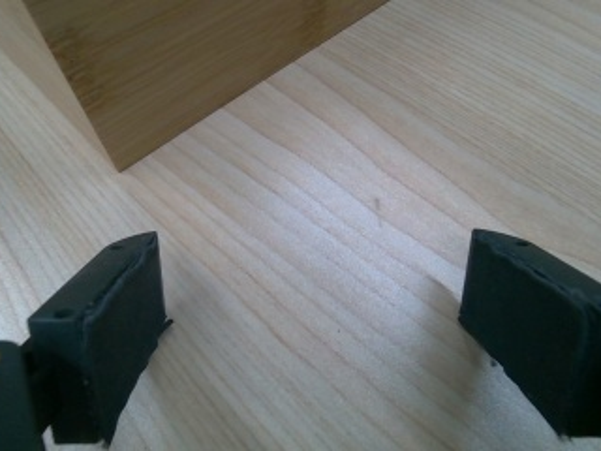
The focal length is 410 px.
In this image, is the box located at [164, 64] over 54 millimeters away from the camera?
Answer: Yes.
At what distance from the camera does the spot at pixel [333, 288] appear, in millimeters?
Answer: 106
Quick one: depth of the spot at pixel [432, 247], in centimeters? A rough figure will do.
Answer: 11
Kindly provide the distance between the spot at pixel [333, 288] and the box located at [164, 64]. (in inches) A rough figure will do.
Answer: 3
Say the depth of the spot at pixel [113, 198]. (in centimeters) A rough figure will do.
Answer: 12
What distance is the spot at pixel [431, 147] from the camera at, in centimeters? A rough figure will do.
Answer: 13
